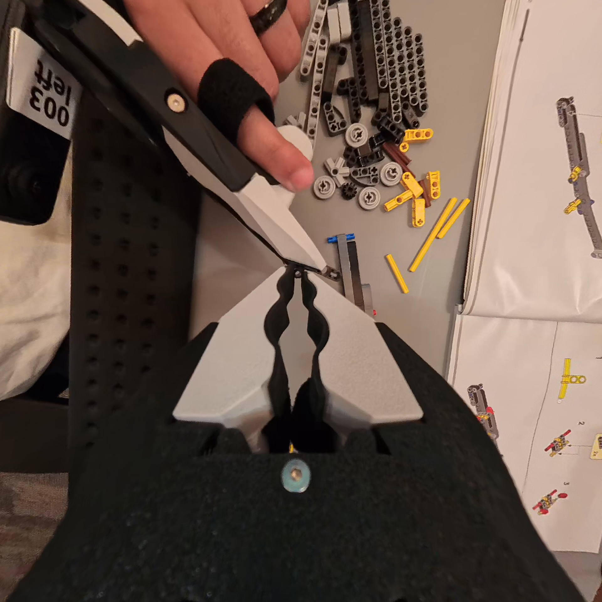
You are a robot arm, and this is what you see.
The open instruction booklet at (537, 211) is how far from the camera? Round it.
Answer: 22 centimeters
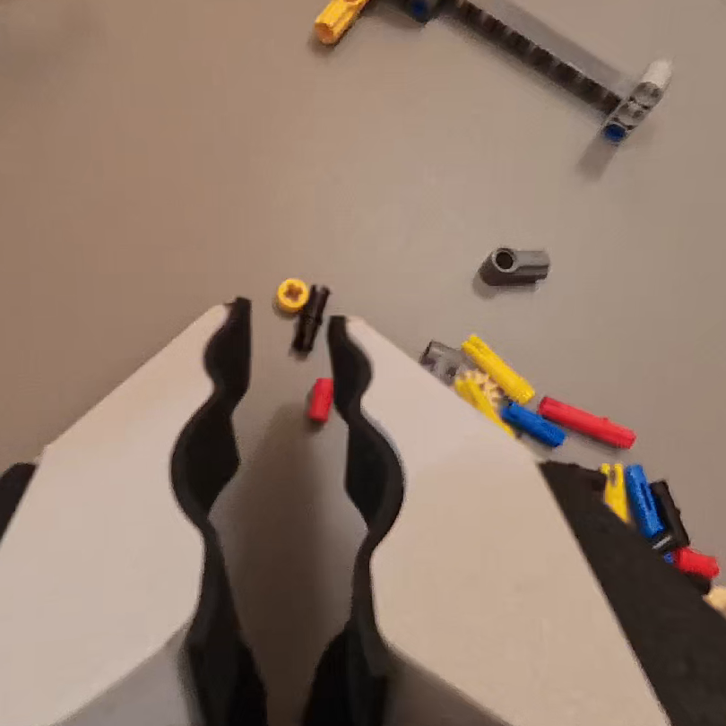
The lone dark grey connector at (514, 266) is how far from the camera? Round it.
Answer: 18 centimeters
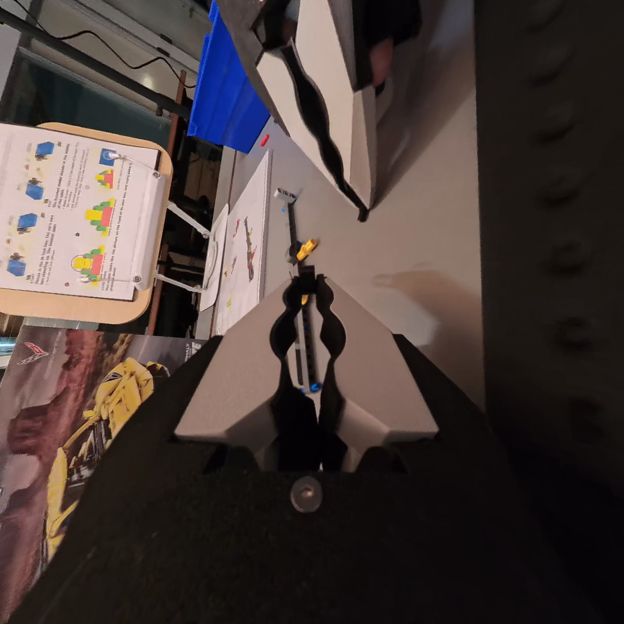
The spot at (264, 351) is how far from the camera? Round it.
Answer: 9 centimeters
